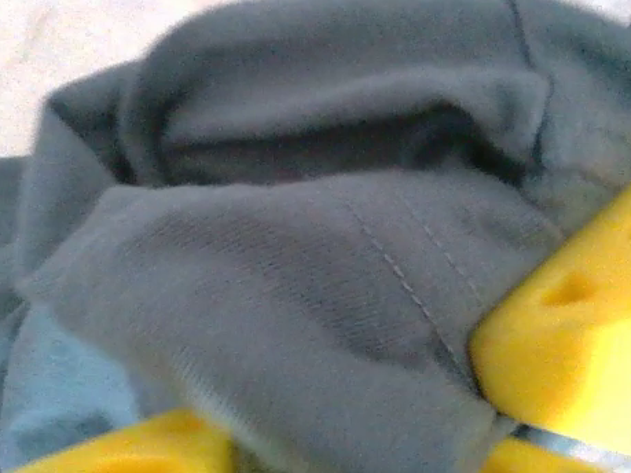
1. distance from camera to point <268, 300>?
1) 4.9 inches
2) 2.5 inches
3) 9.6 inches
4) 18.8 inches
2) 2.5 inches
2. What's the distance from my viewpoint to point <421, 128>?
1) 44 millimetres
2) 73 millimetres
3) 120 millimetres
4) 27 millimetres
2) 73 millimetres
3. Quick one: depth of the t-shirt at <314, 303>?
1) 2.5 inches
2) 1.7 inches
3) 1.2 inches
1) 2.5 inches
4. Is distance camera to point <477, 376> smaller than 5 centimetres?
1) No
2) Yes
1) No
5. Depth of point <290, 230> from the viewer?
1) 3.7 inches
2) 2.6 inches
2) 2.6 inches
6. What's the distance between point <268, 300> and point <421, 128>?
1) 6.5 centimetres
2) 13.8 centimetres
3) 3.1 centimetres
3) 3.1 centimetres
